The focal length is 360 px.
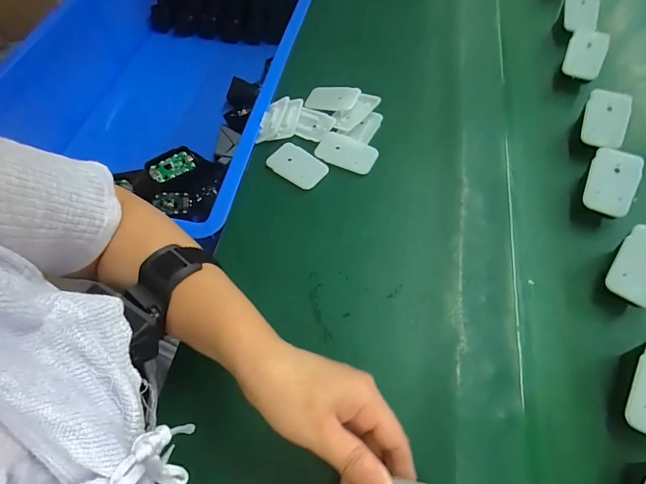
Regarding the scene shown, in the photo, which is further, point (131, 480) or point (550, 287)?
point (550, 287)

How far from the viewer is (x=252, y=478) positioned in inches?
10.65

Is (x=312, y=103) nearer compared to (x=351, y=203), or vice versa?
(x=351, y=203)

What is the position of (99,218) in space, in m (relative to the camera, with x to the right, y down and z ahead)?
(-0.166, -0.017, 0.267)

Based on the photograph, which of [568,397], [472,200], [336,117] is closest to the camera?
[568,397]

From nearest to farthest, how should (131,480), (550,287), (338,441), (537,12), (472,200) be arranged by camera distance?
(131,480), (338,441), (550,287), (472,200), (537,12)

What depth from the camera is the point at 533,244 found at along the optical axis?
366 mm

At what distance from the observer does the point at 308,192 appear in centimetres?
40.2

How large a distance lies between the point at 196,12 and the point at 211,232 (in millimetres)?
575

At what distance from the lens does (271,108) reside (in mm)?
451

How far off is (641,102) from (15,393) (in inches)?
75.64

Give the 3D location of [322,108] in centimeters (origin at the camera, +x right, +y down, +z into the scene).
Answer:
(-0.1, -16.8, 45.6)

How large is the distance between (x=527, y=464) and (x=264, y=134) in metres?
0.411

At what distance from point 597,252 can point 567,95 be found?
0.711 ft

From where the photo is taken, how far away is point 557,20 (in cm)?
50.0

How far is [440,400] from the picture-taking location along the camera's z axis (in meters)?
0.297

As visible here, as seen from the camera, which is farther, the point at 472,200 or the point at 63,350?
the point at 472,200

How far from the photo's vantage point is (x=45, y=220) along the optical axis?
226 mm

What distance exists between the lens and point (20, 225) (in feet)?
0.688

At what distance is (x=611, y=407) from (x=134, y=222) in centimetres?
42.0

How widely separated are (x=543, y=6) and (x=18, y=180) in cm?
69.3

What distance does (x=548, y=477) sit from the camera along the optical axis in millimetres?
269

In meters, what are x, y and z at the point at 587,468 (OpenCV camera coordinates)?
(0.198, 0.170, 0.271)
